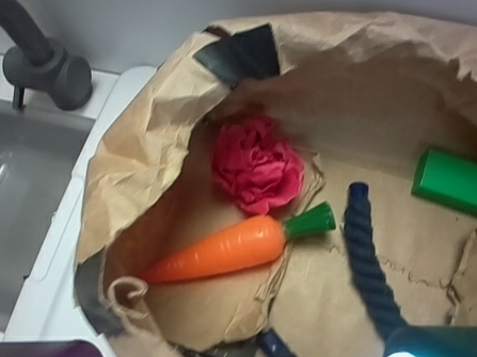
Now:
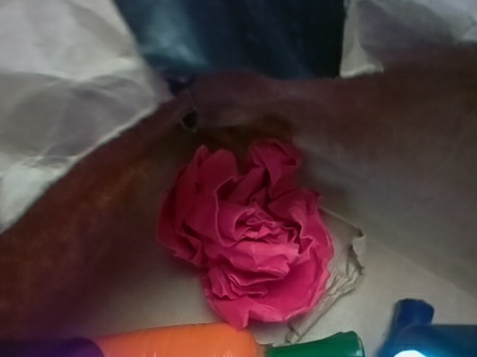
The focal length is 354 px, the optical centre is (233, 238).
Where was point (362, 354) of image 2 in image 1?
[329, 207]
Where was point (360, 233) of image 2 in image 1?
[316, 154]
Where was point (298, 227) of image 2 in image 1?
[281, 155]
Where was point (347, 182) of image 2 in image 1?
[304, 130]
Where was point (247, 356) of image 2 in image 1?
[274, 226]
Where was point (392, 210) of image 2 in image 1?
[333, 139]
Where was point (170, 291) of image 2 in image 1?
[220, 216]
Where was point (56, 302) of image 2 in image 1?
[156, 239]
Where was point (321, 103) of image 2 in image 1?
[277, 89]
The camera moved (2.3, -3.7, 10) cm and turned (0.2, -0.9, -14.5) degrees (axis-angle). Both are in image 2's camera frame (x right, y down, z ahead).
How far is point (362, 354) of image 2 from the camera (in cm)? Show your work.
Match in image 1: (329, 207)
Lens distortion: small
Without the rotation = (329, 207) rotated by (-0.2, 0.9, 14.5) degrees = (339, 234)
Shift in y = 234 − 354 = -120 px
Pixels from centre = 234 − 238 = -4 px
Depth = (focal length × move down − pixels from centre × move ahead) ÷ shift = (354 × (-3.7) − (-4) × 10) ÷ (-120) = (-1309.8 − (-40)) ÷ (-120) = -1269.8 ÷ (-120) = 10.6 cm
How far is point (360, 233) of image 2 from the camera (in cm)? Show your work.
Match in image 1: (316, 154)
Lens distortion: small
Without the rotation = (316, 154) rotated by (-0.2, 0.9, 14.5) degrees = (340, 179)
Shift in y = 179 − 233 = -54 px
Pixels from centre = 179 − 238 = -59 px
Depth = (focal length × move down − pixels from centre × move ahead) ÷ shift = (354 × (-3.7) − (-59) × 10) ÷ (-54) = (-1309.8 − (-590)) ÷ (-54) = -719.8 ÷ (-54) = 13.3 cm
